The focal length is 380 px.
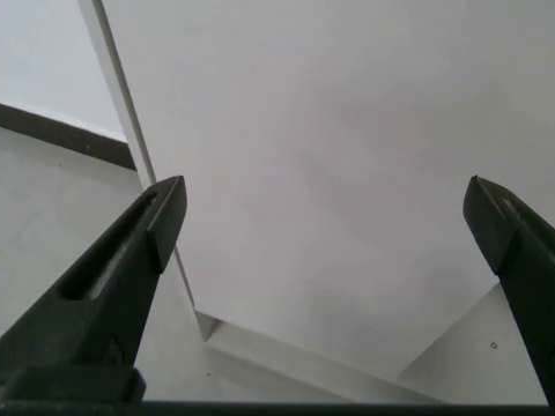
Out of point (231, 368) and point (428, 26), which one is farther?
point (231, 368)

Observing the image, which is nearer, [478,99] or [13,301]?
[478,99]

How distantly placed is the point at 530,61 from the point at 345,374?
1.746 feet

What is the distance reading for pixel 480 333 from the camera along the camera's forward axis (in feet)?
1.559

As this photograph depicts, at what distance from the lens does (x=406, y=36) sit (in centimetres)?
17.4

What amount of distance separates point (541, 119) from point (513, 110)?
14mm

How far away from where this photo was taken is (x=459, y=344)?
470mm

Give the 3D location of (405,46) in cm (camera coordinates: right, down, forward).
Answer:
(6.1, -7.7, 17.7)

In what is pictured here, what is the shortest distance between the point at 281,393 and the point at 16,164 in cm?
70.5

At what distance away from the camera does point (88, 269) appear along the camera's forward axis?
0.087 meters

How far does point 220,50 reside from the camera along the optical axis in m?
0.214

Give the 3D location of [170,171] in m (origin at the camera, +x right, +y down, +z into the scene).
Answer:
(-0.086, -0.030, 0.313)

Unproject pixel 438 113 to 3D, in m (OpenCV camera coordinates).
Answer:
(0.085, -0.050, 0.195)

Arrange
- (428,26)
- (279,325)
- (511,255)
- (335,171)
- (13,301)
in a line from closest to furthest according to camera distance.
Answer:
1. (511,255)
2. (428,26)
3. (335,171)
4. (279,325)
5. (13,301)

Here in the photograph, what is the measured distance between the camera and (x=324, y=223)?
0.294m

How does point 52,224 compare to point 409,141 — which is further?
point 52,224

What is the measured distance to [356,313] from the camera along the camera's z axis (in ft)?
1.254

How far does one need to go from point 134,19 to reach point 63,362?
0.681 ft

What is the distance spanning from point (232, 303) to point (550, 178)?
0.367m

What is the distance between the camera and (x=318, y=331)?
17.54 inches

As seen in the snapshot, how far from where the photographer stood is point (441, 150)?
210mm

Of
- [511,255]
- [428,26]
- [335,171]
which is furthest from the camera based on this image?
[335,171]

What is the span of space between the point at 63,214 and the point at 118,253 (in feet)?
2.482
